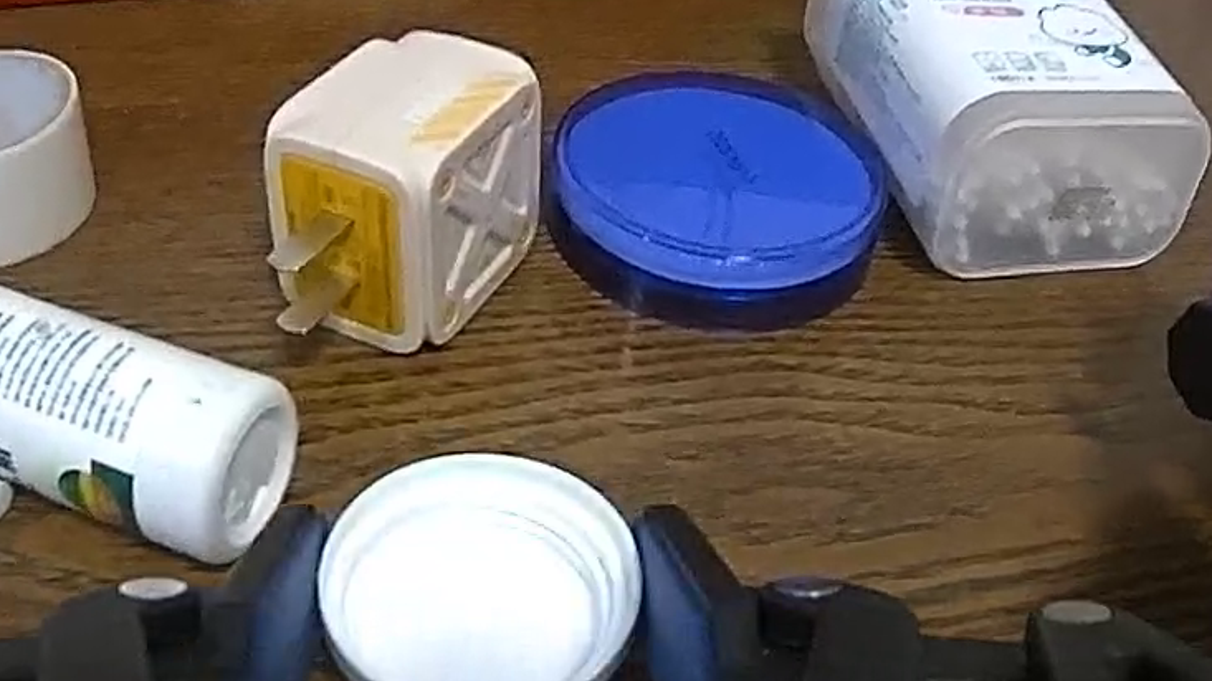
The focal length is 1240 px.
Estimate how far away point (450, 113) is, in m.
0.203
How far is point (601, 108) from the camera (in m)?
0.250
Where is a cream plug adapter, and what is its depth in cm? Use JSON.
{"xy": [405, 214], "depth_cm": 19.5}
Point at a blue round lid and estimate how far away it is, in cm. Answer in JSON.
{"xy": [716, 197], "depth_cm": 23.0}
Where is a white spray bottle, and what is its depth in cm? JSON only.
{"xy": [47, 395], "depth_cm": 16.8}
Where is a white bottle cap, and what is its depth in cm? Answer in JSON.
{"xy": [477, 610], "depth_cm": 14.2}
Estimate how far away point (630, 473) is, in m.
0.195
